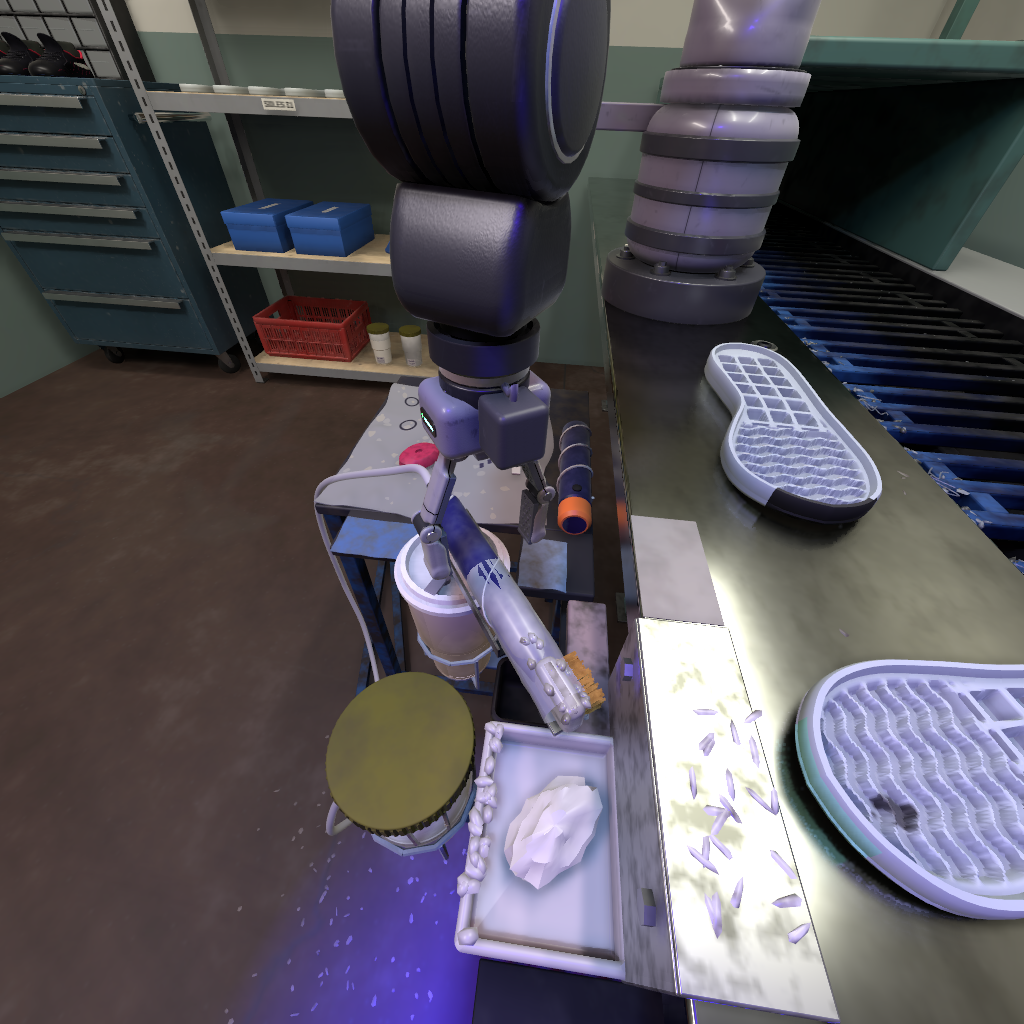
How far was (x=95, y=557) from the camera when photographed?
3.899ft

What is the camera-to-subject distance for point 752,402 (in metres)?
0.37

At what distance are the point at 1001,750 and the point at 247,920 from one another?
97.3 cm

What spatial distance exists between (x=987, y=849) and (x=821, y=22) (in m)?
2.17

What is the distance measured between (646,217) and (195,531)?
4.624 ft

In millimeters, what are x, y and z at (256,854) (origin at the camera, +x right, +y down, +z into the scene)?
(-443, 594, 734)

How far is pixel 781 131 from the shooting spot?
0.42m

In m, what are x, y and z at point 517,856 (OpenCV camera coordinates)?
(0.003, 0.162, 0.199)

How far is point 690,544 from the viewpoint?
0.840ft

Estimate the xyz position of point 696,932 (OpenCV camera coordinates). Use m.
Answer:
(0.058, 0.133, 0.133)

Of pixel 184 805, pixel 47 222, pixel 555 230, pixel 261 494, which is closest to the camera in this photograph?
pixel 555 230

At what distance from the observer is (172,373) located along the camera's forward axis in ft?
6.48

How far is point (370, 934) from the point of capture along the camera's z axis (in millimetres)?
668

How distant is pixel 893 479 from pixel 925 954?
28.2 centimetres

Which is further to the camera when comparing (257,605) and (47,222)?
(47,222)

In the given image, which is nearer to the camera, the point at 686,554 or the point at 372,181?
the point at 686,554

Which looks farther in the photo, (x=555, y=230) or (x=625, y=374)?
(x=625, y=374)

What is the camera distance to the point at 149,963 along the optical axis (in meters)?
0.64

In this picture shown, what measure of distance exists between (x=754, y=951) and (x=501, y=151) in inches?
9.60

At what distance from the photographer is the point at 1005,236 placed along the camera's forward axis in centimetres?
102.8

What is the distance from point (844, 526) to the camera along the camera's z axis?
27.2 cm

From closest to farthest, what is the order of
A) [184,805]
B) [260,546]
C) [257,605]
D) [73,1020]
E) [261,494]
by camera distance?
[73,1020]
[184,805]
[257,605]
[260,546]
[261,494]

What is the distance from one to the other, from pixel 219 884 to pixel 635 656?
92.2 cm
